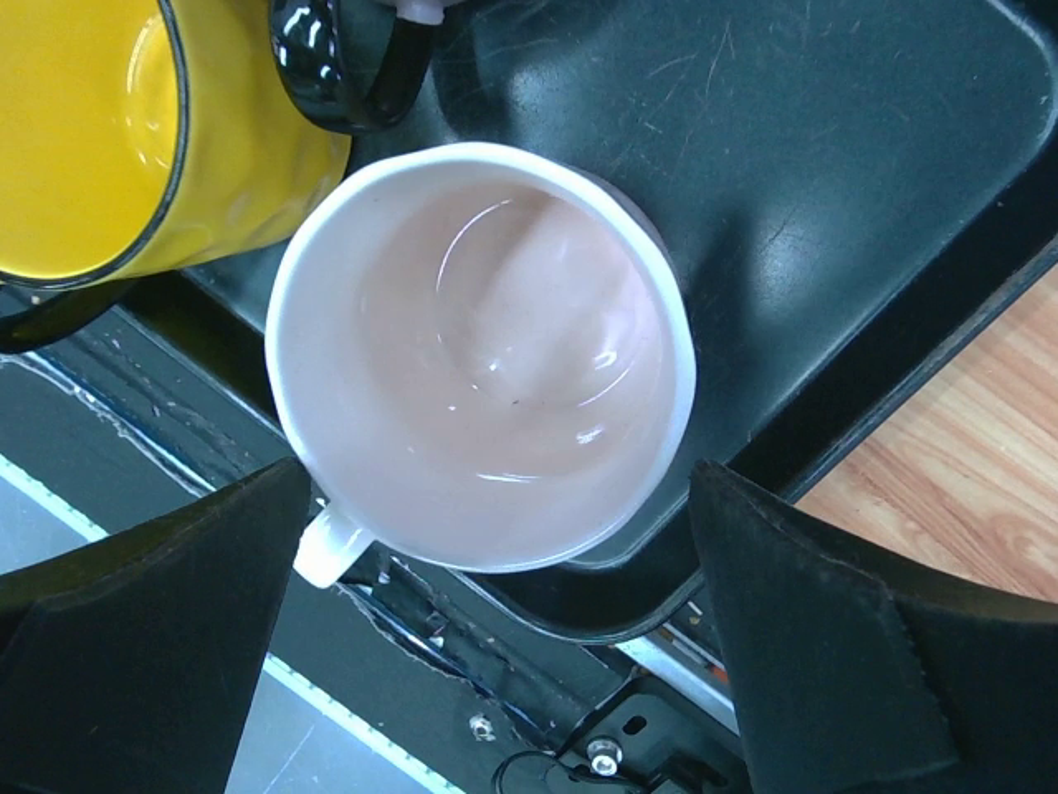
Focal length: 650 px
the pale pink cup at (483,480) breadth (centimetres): 9
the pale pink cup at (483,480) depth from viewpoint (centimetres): 17
